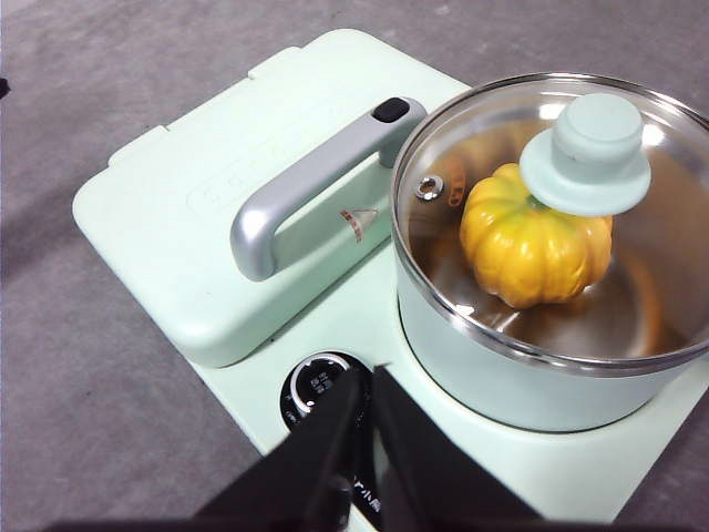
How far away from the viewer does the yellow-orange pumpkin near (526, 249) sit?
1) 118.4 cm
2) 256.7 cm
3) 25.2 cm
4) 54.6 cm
3
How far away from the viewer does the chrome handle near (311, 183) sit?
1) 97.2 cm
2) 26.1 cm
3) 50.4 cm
2
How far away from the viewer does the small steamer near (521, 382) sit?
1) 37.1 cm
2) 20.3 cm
2
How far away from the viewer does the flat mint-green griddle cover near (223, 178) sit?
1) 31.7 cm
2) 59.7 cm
1
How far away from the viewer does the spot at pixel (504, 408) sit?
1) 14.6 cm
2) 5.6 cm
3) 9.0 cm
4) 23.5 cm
4
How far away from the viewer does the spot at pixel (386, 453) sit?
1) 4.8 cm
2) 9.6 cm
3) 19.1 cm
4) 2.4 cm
2
